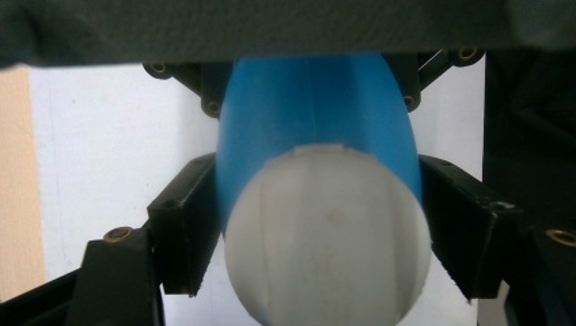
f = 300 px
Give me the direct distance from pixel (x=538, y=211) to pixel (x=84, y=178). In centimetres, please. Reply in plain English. Roughly 58 cm.
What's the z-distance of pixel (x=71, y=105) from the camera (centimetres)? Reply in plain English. Around 34 cm.
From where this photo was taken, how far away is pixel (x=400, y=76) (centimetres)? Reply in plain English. The depth is 8 cm.
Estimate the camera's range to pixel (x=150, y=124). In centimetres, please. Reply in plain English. Maybe 33 cm.
